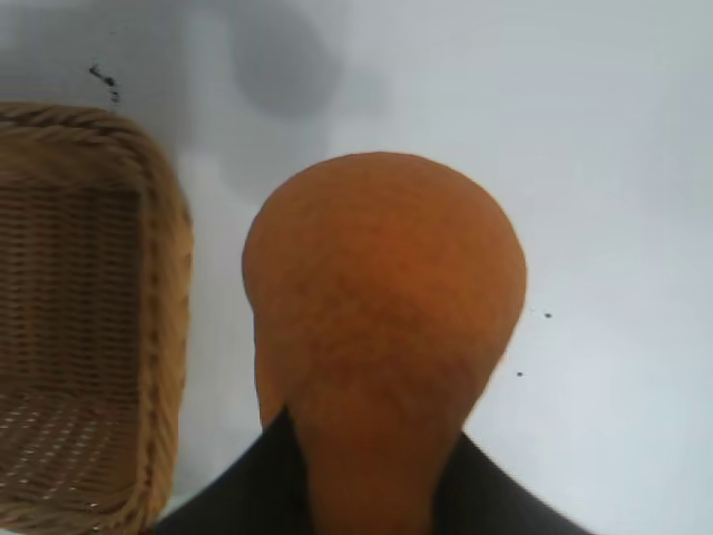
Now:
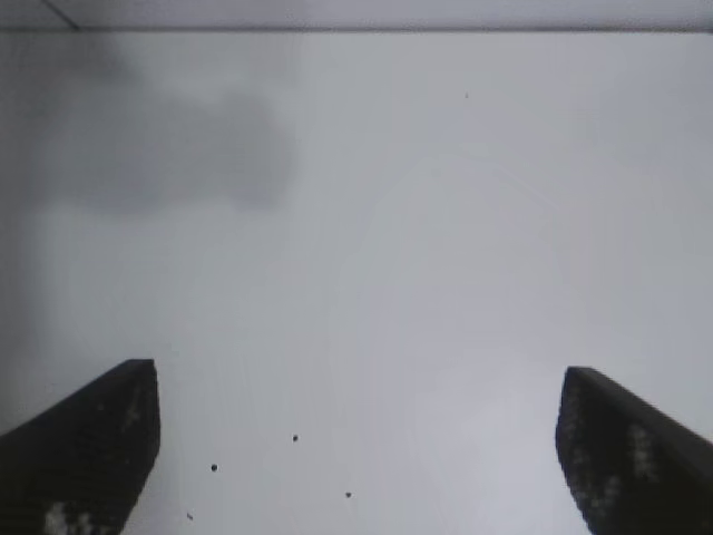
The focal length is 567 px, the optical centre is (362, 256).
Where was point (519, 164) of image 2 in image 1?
out of view
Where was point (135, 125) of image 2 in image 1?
out of view
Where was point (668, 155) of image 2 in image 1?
out of view
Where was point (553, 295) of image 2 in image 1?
out of view
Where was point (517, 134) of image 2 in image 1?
out of view
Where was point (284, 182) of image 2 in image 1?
out of view
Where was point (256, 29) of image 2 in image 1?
out of view
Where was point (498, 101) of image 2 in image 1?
out of view
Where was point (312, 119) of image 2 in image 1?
out of view
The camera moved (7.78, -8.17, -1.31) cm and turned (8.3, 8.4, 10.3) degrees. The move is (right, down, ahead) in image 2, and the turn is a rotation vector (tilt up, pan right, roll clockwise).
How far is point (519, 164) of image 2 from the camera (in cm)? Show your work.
Same point in image 1: out of view, so can't triangulate
Depth ≈ 37.4 cm
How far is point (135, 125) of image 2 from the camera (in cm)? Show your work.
Same point in image 1: out of view, so can't triangulate
Depth ≈ 36.8 cm
